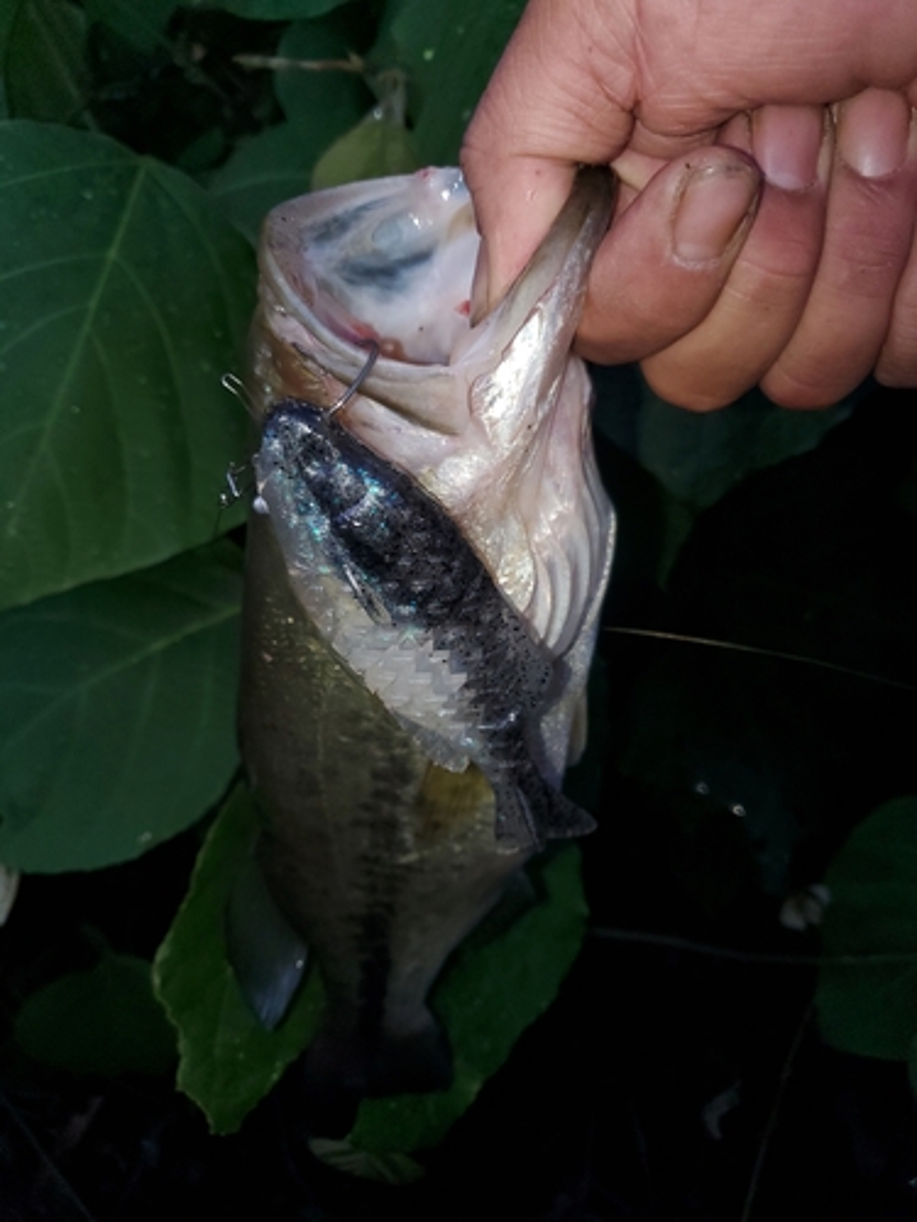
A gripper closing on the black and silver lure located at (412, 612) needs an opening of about 4.9 cm.
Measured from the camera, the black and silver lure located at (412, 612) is 49.0 cm away.
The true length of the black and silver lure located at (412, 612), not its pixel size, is 15.0 cm.
